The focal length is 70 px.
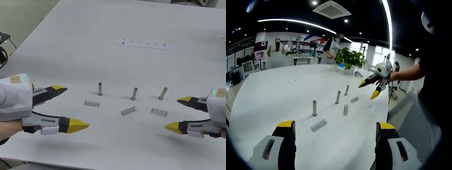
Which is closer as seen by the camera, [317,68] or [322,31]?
[317,68]

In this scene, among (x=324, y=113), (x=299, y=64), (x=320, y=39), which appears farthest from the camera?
(x=320, y=39)

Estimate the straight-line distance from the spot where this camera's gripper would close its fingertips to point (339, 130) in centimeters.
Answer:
10.6

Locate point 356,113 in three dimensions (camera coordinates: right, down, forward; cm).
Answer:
(7.5, 10.1, 28.2)

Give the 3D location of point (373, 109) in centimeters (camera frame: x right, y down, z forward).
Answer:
(17.5, 10.3, 32.1)

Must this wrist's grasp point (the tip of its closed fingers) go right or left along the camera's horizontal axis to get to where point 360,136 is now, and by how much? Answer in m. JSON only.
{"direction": "right", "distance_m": 0.067}

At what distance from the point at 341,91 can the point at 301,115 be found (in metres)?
0.276

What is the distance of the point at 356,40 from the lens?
4.593 metres

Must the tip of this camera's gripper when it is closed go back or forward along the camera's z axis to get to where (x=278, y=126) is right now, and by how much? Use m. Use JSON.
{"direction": "back", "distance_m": 0.051}

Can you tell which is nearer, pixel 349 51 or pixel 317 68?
pixel 349 51

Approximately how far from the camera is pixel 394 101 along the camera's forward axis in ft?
7.657

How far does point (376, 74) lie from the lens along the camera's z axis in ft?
1.151

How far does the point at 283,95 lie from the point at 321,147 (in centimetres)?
28.7

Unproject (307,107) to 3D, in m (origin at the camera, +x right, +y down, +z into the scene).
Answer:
(-0.113, 0.075, 0.263)

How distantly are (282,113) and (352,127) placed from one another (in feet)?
0.805

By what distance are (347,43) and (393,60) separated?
3706 mm

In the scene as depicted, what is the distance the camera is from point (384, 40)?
10.741 feet

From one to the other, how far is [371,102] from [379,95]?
17.7cm

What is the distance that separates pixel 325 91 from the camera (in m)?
0.412

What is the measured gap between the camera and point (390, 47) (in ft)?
11.010

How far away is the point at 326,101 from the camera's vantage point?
32.2 cm

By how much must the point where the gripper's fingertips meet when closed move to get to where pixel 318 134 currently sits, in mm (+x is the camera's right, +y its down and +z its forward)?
(-56, 69, 55)

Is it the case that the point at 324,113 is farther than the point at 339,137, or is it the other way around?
the point at 324,113

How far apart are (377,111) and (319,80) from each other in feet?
1.418

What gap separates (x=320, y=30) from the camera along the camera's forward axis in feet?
13.741

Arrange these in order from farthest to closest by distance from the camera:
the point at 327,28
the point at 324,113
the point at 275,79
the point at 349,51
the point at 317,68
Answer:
the point at 327,28
the point at 317,68
the point at 349,51
the point at 275,79
the point at 324,113

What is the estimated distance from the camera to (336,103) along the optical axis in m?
0.323
